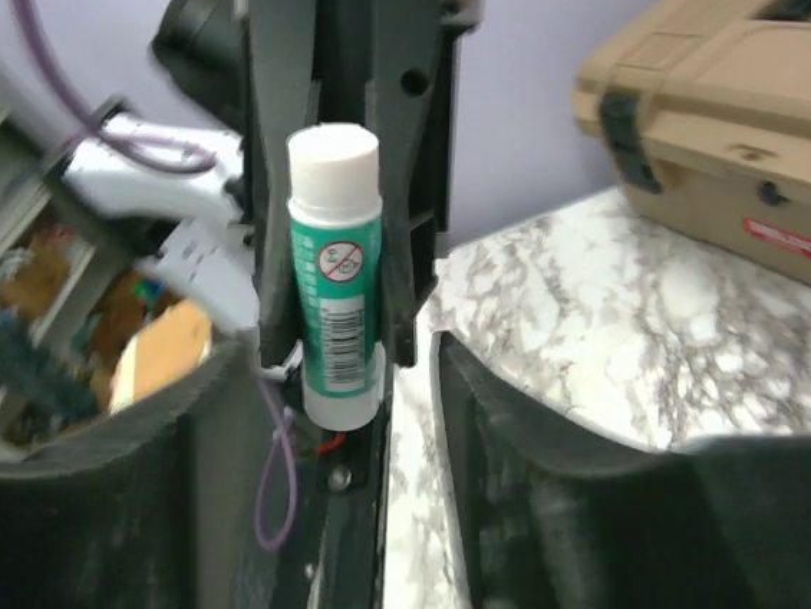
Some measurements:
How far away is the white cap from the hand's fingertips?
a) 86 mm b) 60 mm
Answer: b
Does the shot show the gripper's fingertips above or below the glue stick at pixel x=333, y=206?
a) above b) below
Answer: b
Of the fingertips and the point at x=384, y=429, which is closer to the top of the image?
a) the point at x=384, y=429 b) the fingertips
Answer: b
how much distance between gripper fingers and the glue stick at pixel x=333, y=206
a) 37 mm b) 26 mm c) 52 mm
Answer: c
